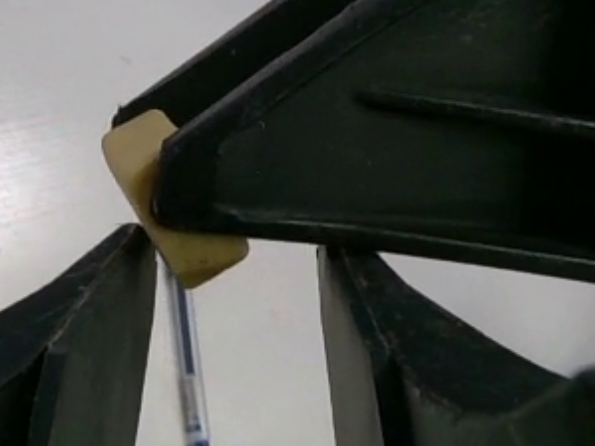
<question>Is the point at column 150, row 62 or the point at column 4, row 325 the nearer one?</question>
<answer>The point at column 4, row 325.</answer>
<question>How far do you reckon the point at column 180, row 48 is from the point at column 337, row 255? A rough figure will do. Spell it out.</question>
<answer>Thirteen inches.</answer>
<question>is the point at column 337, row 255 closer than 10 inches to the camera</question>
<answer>Yep.</answer>
